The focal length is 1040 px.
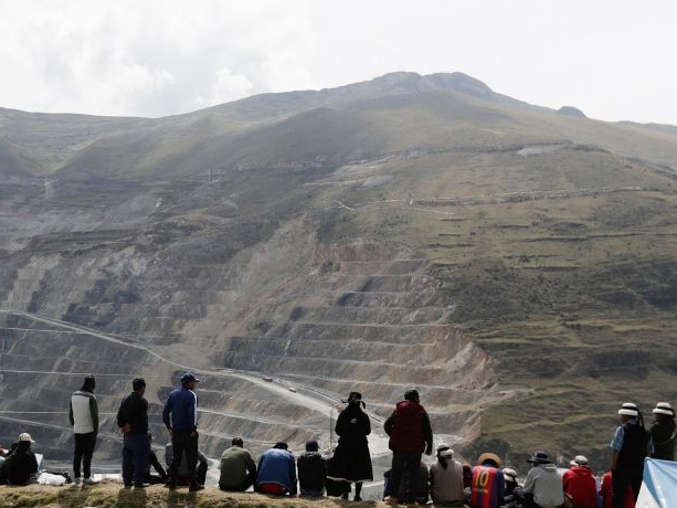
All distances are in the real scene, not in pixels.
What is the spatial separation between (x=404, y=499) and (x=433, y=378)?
60064 mm

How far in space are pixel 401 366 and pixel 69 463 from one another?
2544 centimetres

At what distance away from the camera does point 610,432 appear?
65.1 metres

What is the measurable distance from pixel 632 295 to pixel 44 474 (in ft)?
234

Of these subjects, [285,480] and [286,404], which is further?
[286,404]

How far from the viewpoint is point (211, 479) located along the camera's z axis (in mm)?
55971

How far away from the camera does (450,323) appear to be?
81.2m

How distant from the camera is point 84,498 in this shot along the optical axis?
52.9 feet

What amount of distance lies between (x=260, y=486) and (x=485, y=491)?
3507 millimetres

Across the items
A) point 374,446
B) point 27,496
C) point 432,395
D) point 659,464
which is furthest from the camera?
point 432,395

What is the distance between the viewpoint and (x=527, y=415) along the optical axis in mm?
66704

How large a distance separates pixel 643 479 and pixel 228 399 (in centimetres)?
6516

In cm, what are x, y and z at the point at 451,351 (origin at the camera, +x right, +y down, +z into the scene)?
(809, 715, 7790)

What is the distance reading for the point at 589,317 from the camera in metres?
80.4

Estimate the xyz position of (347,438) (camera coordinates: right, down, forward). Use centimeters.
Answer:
(11, 286, 1628)

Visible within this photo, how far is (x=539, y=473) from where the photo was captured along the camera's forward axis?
1563cm

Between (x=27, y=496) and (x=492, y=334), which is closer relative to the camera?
(x=27, y=496)

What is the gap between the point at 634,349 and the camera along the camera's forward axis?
75.0 metres

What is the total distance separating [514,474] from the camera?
16056 millimetres

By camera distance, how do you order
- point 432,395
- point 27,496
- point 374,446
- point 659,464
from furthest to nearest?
1. point 432,395
2. point 374,446
3. point 27,496
4. point 659,464

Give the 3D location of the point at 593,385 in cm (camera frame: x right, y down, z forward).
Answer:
(1649, 862, 7099)

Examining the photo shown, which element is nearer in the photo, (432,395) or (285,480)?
(285,480)

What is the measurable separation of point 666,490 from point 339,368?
68.1 m
